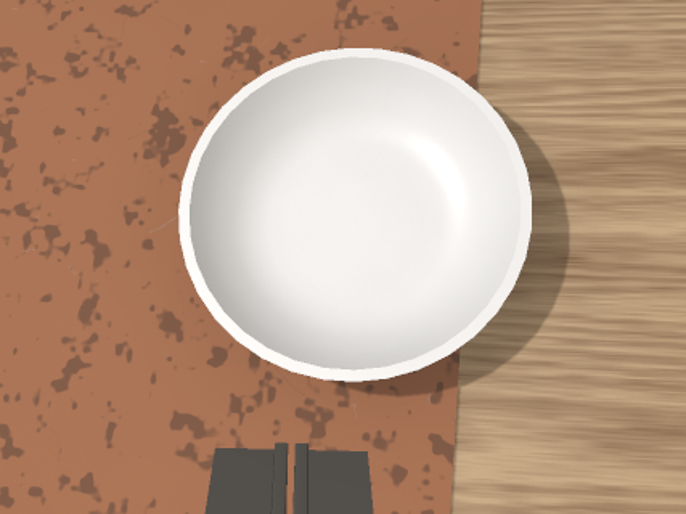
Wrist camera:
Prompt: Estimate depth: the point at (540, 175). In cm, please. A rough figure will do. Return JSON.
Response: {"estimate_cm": 25}

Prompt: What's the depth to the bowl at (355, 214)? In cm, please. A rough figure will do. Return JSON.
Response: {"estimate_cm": 24}

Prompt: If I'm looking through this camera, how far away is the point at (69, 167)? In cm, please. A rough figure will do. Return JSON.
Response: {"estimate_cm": 26}

